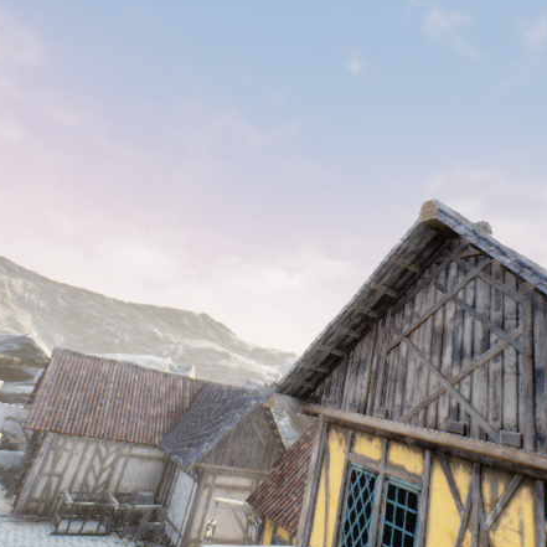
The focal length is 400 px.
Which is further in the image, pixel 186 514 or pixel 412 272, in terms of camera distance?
pixel 186 514

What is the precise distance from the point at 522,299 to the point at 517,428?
1399 mm

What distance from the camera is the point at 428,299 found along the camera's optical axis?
5.75m

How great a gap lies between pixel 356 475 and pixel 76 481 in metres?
16.4

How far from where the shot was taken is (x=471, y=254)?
527cm

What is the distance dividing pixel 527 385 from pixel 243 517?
53.6 ft

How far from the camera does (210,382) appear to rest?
23641 mm

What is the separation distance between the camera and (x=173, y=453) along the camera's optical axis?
18.2 m

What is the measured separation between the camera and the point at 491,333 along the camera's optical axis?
15.5ft

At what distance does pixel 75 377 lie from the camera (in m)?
20.7

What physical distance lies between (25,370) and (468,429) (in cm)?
3948

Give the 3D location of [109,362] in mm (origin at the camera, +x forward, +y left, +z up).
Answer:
(22346, 8169, -4471)

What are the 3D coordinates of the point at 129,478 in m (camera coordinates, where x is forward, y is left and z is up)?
(19.65, 6.09, -8.88)

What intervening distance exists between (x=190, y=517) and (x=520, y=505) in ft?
50.0

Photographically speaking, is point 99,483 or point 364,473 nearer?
point 364,473

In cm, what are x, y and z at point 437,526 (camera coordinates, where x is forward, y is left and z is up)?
(493, -200, -301)

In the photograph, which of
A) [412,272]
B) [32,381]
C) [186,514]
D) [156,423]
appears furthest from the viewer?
[32,381]

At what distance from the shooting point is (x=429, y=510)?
507 cm

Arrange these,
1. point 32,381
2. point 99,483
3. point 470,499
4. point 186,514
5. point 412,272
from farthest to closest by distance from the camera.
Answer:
1. point 32,381
2. point 99,483
3. point 186,514
4. point 412,272
5. point 470,499

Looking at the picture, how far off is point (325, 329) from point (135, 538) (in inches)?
610

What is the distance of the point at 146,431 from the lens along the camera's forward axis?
2045 centimetres

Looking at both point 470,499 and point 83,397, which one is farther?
point 83,397

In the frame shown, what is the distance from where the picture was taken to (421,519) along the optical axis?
511cm
